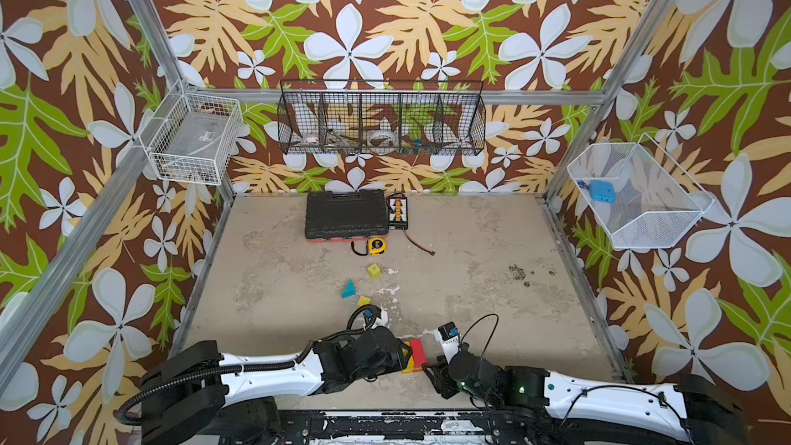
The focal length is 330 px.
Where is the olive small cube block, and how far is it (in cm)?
(374, 270), 99.5 cm
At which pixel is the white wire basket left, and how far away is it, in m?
(192, 138), 0.870 m
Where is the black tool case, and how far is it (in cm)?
(347, 214), 113.7 cm
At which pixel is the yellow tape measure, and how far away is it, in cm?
(377, 245), 105.9 cm
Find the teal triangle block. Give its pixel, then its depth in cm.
(350, 290), 98.1 cm
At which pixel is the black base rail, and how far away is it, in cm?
(517, 430), 75.7 cm
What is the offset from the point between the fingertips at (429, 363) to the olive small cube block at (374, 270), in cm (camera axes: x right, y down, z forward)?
-13.0, -19.9, 18.8
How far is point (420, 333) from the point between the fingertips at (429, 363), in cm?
10.7
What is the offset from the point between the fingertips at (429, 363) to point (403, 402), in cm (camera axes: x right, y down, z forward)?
-6.1, 9.2, -0.5
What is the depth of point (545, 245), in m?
1.103
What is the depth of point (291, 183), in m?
1.239
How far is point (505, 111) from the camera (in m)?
1.007
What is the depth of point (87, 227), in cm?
60.8
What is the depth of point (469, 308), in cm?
95.0
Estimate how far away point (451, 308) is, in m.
0.954
